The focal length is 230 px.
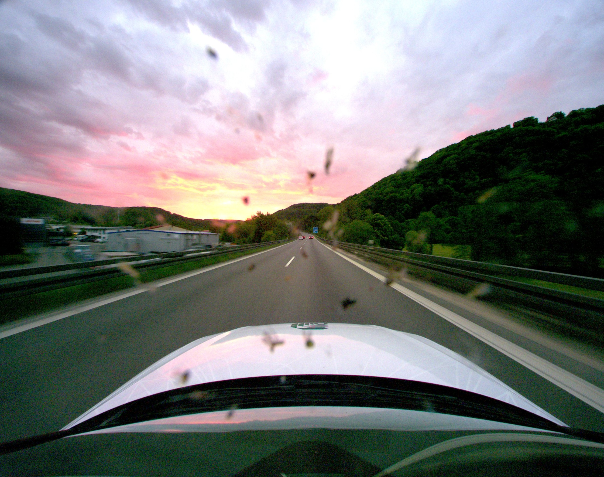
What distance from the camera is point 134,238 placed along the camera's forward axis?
43495mm

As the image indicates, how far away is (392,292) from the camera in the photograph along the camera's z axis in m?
6.33

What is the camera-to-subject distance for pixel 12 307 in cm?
459

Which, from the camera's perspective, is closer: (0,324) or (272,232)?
(0,324)

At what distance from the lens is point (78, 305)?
17.6 ft

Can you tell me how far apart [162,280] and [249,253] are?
13.6 metres

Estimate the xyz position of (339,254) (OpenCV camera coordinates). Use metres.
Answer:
(2.92, 1.49, 19.56)

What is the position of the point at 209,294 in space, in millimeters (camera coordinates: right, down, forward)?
(-2674, 1571, 6274)

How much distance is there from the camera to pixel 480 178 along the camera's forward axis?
4590cm

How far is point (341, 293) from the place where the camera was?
6238 mm

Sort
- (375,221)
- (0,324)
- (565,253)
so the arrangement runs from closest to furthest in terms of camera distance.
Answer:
(0,324)
(565,253)
(375,221)

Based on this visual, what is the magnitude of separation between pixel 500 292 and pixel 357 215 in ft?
235

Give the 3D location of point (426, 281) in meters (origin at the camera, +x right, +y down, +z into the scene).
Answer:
(4.21, 1.51, 7.92)

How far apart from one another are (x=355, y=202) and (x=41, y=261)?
7316 centimetres

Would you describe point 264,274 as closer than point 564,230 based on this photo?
Yes

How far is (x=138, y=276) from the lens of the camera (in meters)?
8.02

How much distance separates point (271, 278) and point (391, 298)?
456 centimetres

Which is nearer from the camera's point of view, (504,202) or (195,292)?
(195,292)

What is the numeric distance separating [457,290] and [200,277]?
29.0 feet

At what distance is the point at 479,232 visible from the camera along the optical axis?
151 ft

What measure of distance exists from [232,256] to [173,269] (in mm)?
7177

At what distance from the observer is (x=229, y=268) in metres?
11.8

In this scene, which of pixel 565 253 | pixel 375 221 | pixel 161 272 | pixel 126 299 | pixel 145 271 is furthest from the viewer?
pixel 375 221
